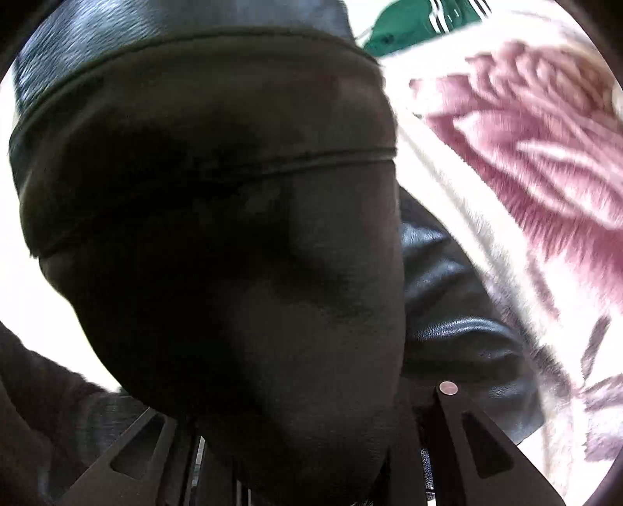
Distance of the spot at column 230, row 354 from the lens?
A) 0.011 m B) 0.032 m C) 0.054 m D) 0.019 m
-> C)
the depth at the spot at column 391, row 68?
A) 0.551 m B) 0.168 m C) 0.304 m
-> C)
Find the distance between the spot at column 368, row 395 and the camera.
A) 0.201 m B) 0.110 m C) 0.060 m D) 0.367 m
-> C)
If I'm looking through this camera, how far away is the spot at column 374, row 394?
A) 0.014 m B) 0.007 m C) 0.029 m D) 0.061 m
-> D)
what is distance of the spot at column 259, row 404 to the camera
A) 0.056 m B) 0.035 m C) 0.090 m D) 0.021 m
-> A)
